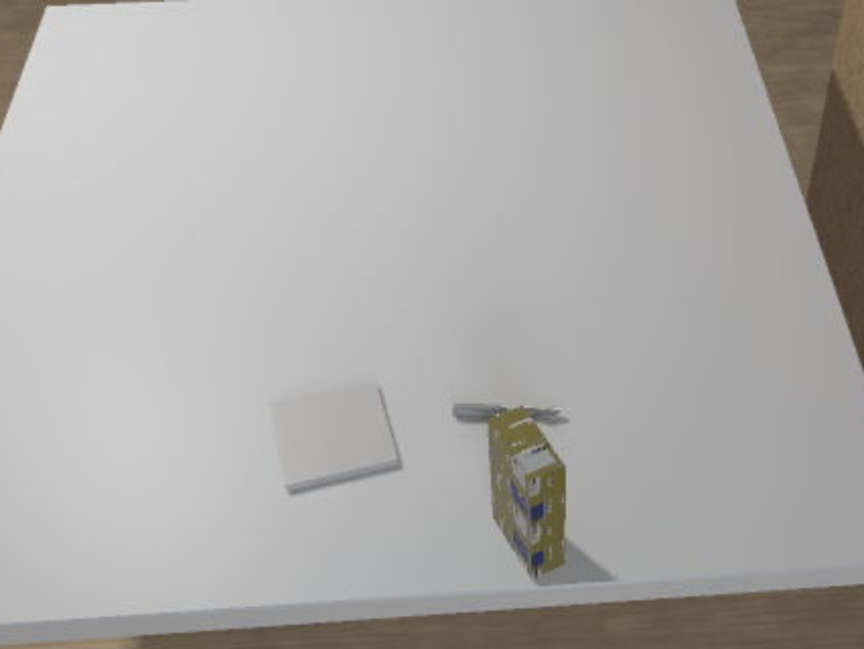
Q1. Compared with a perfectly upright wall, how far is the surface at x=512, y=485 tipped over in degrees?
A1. 0 deg

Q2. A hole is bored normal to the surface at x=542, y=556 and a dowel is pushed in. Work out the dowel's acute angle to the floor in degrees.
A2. 0 deg

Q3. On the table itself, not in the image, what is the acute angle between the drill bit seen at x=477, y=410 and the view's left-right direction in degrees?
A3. 6 deg

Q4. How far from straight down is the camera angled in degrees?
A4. 45 deg

